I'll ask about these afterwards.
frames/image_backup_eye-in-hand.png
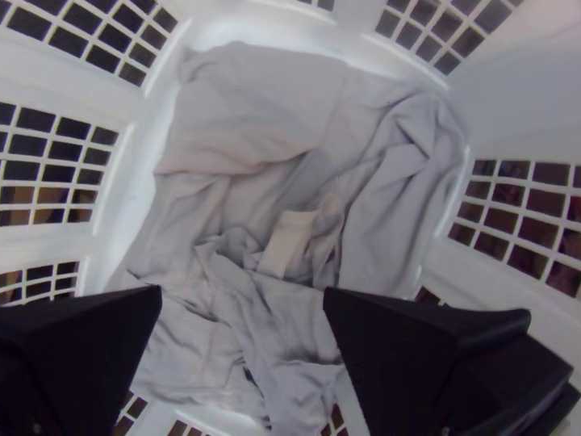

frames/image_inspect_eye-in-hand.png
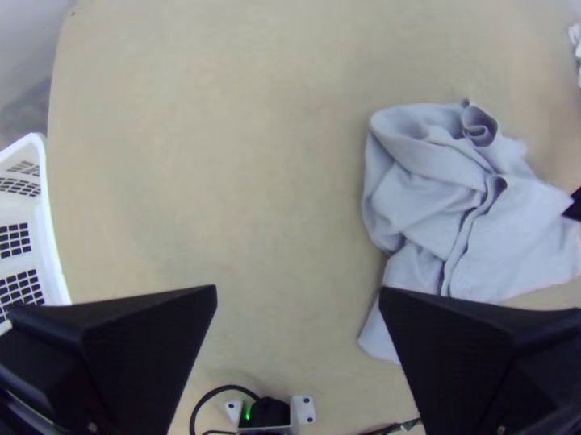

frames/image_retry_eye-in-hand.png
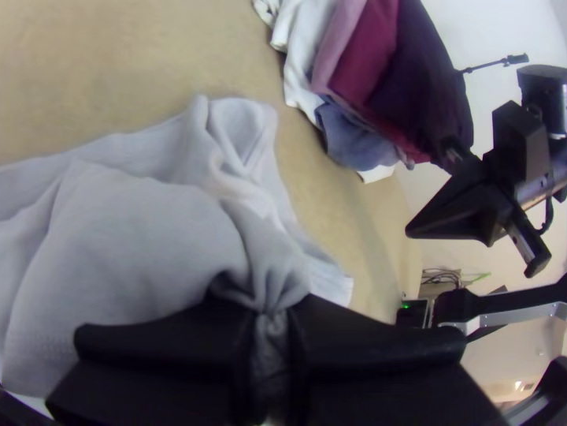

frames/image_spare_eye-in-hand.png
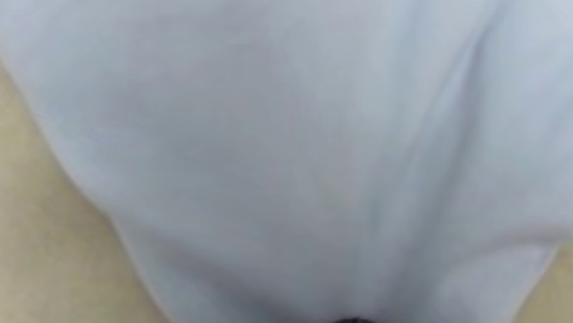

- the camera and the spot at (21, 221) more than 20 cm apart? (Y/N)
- N
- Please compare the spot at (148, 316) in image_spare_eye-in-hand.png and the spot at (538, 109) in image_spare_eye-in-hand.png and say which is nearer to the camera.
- the spot at (148, 316) in image_spare_eye-in-hand.png
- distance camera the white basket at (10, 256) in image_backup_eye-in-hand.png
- approximately 14.4 cm
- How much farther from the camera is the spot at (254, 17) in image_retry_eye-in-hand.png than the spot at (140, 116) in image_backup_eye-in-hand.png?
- 4.1 cm
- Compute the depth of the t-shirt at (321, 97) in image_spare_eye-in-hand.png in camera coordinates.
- approximately 12.8 cm
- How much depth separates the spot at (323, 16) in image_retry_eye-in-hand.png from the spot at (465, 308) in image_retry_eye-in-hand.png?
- approximately 10.9 cm
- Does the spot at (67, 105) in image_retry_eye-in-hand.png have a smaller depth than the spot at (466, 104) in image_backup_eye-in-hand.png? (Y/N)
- Y
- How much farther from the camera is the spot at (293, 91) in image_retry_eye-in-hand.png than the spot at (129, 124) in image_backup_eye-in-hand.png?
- 5.1 cm
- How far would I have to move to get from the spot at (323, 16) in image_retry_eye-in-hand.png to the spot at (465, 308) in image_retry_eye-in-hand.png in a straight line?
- approximately 45.3 cm
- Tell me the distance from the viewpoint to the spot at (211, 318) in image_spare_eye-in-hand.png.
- approximately 11.1 cm
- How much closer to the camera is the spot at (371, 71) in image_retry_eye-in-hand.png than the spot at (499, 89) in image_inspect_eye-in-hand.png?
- 3.8 cm
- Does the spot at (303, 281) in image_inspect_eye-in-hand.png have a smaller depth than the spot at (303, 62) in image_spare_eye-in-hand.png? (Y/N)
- N
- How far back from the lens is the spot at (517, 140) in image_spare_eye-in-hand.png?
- approximately 13.1 cm
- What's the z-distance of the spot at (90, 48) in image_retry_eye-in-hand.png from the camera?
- approximately 12.4 cm
